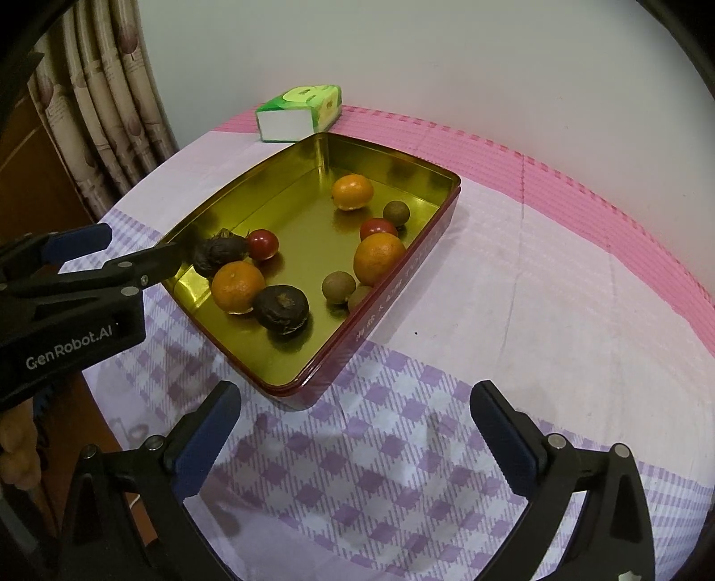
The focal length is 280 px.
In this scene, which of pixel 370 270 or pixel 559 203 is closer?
pixel 370 270

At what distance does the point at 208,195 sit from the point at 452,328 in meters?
0.317

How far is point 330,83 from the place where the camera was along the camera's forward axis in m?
0.409

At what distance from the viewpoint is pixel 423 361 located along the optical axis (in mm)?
184

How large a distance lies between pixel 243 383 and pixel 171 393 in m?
0.065

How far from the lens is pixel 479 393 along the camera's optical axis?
89mm

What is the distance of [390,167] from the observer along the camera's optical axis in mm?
263

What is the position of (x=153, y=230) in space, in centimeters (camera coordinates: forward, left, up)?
(26.7, 25.2, 9.1)

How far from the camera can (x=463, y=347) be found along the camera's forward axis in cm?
18.9

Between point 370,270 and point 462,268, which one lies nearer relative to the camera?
point 370,270

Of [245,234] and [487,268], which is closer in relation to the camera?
[487,268]

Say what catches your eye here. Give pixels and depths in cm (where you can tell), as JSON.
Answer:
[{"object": "green tissue box", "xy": [300, 114], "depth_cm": 31.7}, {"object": "curtain", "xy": [112, 112]}, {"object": "gold tin tray", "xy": [309, 224], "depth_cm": 25.5}]

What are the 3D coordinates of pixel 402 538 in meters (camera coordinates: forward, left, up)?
(0.121, -0.028, -0.143)

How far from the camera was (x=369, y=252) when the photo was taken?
0.188m

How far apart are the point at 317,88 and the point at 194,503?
21.19 inches

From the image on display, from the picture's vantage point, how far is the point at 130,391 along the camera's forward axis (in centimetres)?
16.7

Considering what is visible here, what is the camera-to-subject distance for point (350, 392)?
17.4 centimetres

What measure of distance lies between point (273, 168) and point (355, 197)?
0.314 ft
